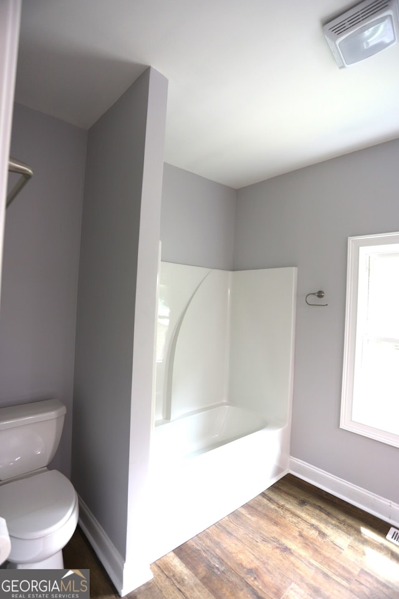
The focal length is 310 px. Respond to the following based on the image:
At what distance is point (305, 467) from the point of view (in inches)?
99.1

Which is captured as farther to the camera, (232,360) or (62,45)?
(232,360)

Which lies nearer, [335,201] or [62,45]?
[62,45]

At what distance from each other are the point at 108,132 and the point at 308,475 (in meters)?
2.91

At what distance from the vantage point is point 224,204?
311cm

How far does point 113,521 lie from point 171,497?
0.32m

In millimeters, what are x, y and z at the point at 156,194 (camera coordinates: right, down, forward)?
(-218, -537, 1577)

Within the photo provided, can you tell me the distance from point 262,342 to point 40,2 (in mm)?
2548

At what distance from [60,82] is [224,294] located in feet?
6.75

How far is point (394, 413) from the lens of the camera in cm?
222

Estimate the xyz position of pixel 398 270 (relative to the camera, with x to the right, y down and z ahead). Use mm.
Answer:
(1440, -210, 2230)

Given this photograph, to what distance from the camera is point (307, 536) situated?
1.90m

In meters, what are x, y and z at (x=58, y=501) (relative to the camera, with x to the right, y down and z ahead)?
(-0.68, 0.98, 1.50)

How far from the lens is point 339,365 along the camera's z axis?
2.36 metres

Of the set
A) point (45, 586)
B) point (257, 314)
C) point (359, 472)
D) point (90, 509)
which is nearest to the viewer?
point (45, 586)

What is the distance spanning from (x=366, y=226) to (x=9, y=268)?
242 cm

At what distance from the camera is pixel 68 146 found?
6.85 ft

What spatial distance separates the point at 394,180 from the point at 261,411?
6.86ft

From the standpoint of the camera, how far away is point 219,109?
1881mm

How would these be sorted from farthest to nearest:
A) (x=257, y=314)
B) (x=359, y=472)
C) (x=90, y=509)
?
(x=257, y=314) > (x=359, y=472) > (x=90, y=509)

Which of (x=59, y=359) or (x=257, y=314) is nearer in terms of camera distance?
(x=59, y=359)

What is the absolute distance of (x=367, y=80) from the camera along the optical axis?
5.21 feet

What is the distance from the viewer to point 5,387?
1.86 meters
